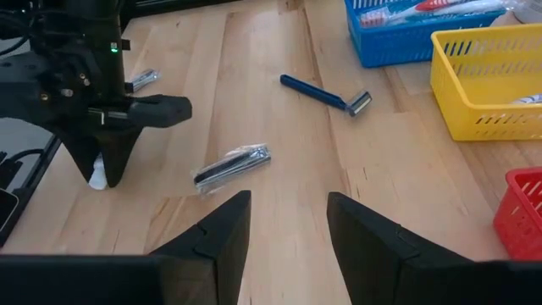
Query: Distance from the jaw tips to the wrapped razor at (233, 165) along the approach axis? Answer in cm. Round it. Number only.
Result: 16
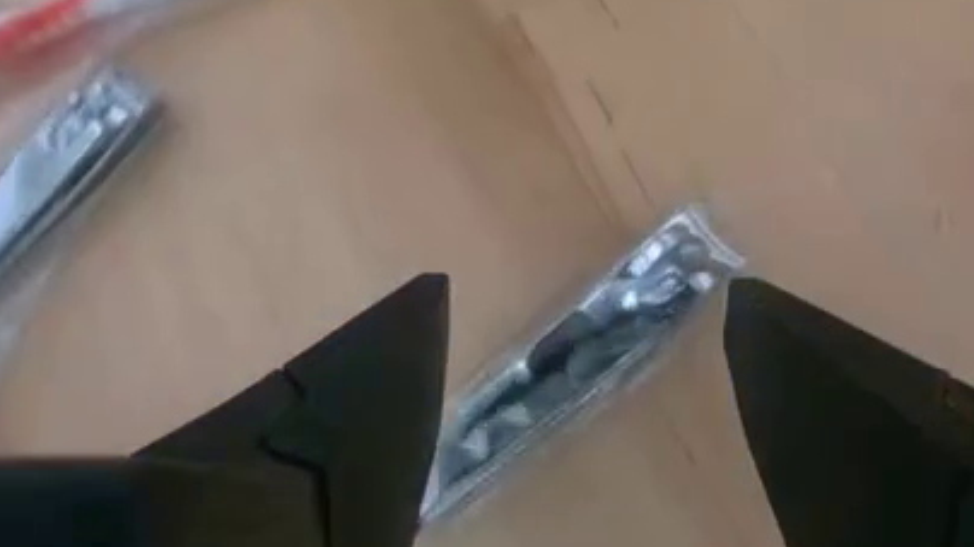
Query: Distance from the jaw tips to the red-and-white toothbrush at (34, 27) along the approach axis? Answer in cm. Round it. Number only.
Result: 7
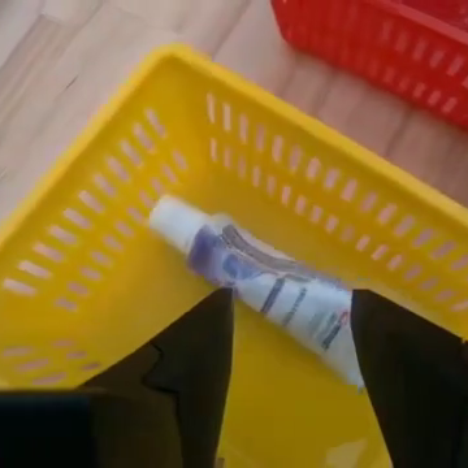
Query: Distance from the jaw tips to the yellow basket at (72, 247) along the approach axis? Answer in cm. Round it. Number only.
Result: 3
